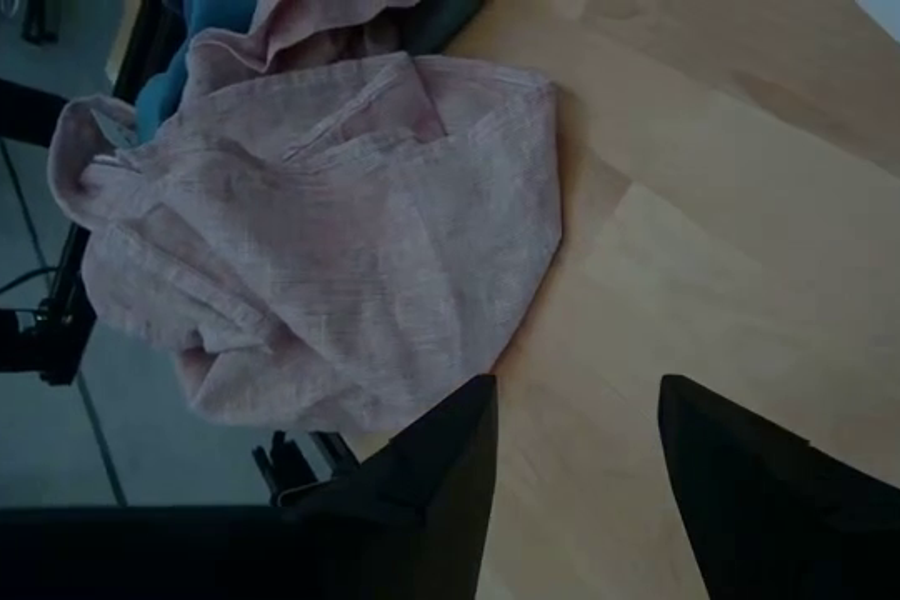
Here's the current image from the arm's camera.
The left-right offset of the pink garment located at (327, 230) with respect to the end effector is 9.5 cm to the left.
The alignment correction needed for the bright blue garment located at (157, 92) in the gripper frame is 20.4 cm to the left and 6.0 cm up.
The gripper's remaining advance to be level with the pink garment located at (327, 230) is 13.0 cm.
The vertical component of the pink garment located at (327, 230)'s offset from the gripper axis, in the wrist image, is 0.3 cm up.
